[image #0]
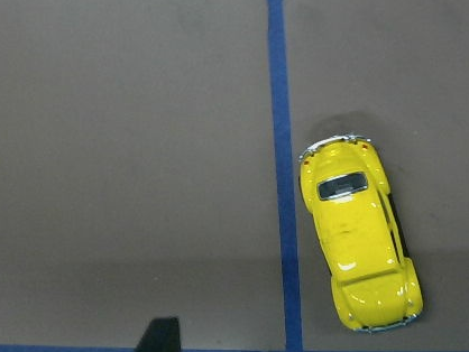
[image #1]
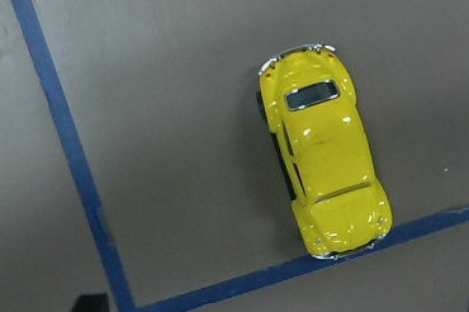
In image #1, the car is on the right.
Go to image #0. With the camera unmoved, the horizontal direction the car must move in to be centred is left.
